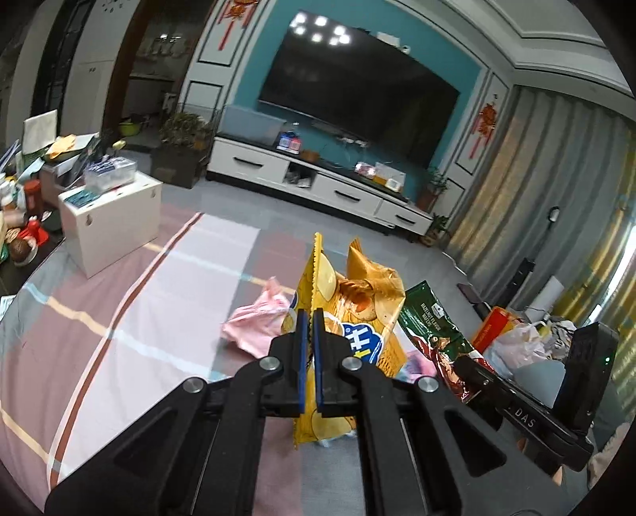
The camera's distance to the yellow chip bag located at (x=358, y=314) comes out to 15.2 centimetres.
As for the green bag located at (x=433, y=322) and the striped rug located at (x=131, y=318), the farther away is the striped rug.
Measured point to point, the yellow chip bag located at (x=358, y=314) and the spot at (x=381, y=197) are 201.5 centimetres apart.
The spot at (x=177, y=71) is at a depth of 232.1 centimetres.
Looking through the camera, the spot at (x=366, y=126) is about 189.4 centimetres away.
The nearer to the camera, of the spot at (x=174, y=363) and the spot at (x=347, y=292), is the spot at (x=347, y=292).
From the viewpoint of this photo, the spot at (x=381, y=197) is 199.8 centimetres away.
